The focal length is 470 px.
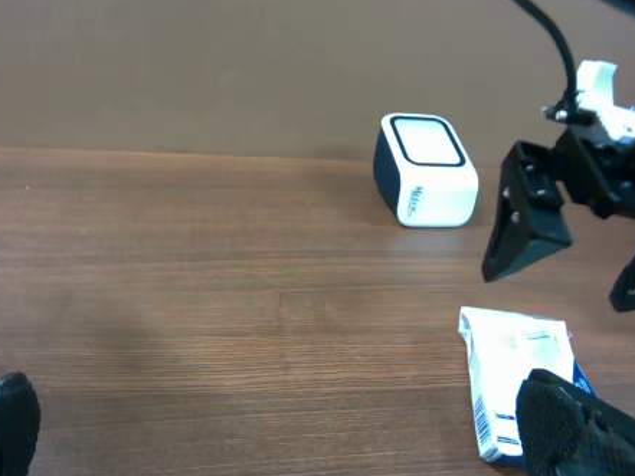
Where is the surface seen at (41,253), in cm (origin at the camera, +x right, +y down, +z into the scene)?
(-24.1, 1.4, 38.8)

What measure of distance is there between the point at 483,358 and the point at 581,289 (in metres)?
0.198

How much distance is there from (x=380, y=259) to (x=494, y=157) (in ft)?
1.098

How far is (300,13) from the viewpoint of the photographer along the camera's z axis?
0.533m

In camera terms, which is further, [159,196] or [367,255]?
[159,196]

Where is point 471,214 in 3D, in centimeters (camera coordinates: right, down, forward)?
(17.8, -2.7, 55.8)

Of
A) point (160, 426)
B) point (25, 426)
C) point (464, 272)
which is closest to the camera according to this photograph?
point (25, 426)

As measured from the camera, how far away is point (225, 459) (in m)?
0.261

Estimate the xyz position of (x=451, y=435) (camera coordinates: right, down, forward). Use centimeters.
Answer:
(8.3, 12.3, 29.8)

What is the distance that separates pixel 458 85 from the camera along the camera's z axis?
2.029 ft

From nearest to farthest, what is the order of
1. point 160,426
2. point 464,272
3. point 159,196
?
1. point 160,426
2. point 464,272
3. point 159,196

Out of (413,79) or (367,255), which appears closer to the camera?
(367,255)

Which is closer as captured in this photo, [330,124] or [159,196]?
[159,196]

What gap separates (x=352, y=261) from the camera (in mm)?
446

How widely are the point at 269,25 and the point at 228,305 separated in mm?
343

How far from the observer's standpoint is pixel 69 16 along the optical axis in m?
0.488

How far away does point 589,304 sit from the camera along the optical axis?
440 mm

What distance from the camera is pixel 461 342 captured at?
1.219ft

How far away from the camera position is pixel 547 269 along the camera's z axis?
48.0cm

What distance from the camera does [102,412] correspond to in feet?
0.891

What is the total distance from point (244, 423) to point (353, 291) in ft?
0.524

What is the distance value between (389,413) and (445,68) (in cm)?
45.6

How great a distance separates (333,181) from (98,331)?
34.1 centimetres
